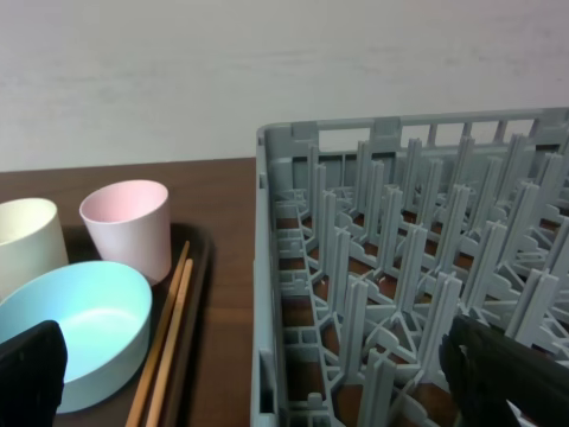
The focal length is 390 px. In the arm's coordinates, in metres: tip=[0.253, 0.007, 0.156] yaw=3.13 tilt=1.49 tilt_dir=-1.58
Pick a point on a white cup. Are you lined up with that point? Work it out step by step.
White cup: at (31, 247)
Where the gripper would land if lowered vertically: below the image
Offset right in the image ≈ -0.184 m
Offset up in the image ≈ 0.190 m
Image right, in the arm's axes = (cos(yaw), sin(yaw)) = (cos(3.13), sin(3.13)) = (-1.000, 0.012)
Image up, in the arm's axes = (-sin(yaw), cos(yaw)) = (-0.012, -1.000)
Move = offset right × image right + offset up × image up = -0.184 × (-1.000, 0.012) + 0.190 × (-0.012, -1.000) = (0.182, -0.192) m
Target = tip + move = (0.253, 0.007) + (0.182, -0.192) = (0.435, -0.185) m
Distance to move = √(0.182² + (-0.192)²) = 0.265 m
Lined up (within 0.02 m)? 0.265 ≥ 0.02, so no
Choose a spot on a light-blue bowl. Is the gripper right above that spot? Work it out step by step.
Light-blue bowl: at (91, 295)
Where the gripper would land if lowered vertically: below the image
Offset right in the image ≈ -0.150 m
Offset up in the image ≈ 0.190 m
Image right, in the arm's axes = (cos(yaw), sin(yaw)) = (cos(3.13), sin(3.13)) = (-1.000, 0.012)
Image up, in the arm's axes = (-sin(yaw), cos(yaw)) = (-0.012, -1.000)
Move = offset right × image right + offset up × image up = -0.150 × (-1.000, 0.012) + 0.190 × (-0.012, -1.000) = (0.148, -0.192) m
Target = tip + move = (0.253, 0.007) + (0.148, -0.192) = (0.401, -0.185) m
Distance to move = √(0.148² + (-0.192)²) = 0.242 m
Lined up (within 0.02 m)? 0.242 ≥ 0.02, so no
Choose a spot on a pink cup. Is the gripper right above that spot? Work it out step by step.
Pink cup: at (126, 208)
Where the gripper would land if lowered vertically: below the image
Offset right in the image ≈ -0.129 m
Offset up in the image ≈ 0.265 m
Image right, in the arm's axes = (cos(yaw), sin(yaw)) = (cos(3.13), sin(3.13)) = (-1.000, 0.012)
Image up, in the arm's axes = (-sin(yaw), cos(yaw)) = (-0.012, -1.000)
Move = offset right × image right + offset up × image up = -0.129 × (-1.000, 0.012) + 0.265 × (-0.012, -1.000) = (0.126, -0.267) m
Target = tip + move = (0.253, 0.007) + (0.126, -0.267) = (0.379, -0.260) m
Distance to move = √(0.126² + (-0.267)²) = 0.295 m
Lined up (within 0.02 m)? 0.295 ≥ 0.02, so no
